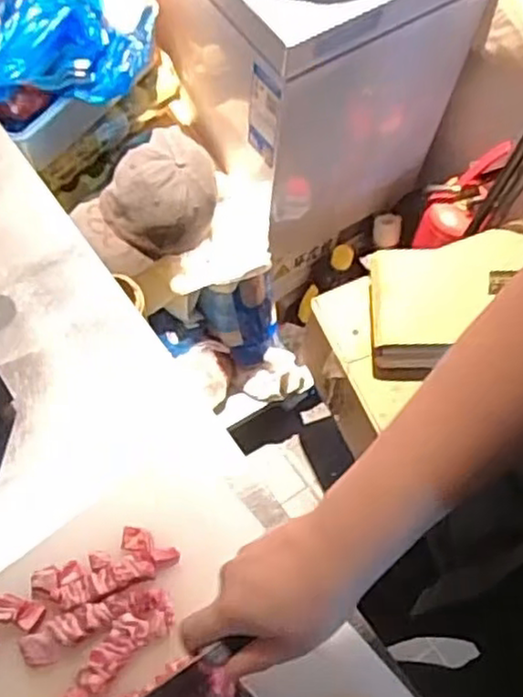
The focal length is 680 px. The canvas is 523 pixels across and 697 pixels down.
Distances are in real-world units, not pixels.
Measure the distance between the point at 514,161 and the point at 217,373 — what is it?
567 mm

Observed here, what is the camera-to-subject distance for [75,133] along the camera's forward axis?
1.025m

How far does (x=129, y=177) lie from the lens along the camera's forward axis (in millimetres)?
1031

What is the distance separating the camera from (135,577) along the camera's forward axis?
52.9 centimetres

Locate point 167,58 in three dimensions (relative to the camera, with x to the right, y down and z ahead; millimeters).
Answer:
(-148, -433, 1134)

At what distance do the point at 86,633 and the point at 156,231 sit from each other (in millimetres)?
682

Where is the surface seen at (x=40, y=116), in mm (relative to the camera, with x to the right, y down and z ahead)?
(-295, -299, 954)

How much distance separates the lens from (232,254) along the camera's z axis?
1142 mm

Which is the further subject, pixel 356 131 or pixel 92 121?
pixel 356 131

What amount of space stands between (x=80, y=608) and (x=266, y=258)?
0.720 m

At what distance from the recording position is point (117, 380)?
1.109 metres

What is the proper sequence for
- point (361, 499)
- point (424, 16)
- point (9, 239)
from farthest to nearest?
1. point (424, 16)
2. point (9, 239)
3. point (361, 499)

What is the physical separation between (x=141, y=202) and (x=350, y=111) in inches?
16.89

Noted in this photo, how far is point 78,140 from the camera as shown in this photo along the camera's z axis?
1046mm

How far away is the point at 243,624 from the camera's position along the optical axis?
0.420m

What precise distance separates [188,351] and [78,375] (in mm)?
208

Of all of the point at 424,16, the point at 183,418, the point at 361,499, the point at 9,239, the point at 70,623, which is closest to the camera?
the point at 361,499

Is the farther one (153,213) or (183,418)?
(183,418)

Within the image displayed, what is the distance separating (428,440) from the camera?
0.399 metres

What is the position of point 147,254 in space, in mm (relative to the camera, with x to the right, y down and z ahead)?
(-178, -138, 1079)

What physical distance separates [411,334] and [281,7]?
1.497 ft

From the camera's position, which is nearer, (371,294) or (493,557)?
(493,557)

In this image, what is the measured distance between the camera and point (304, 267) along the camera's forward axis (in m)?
1.358
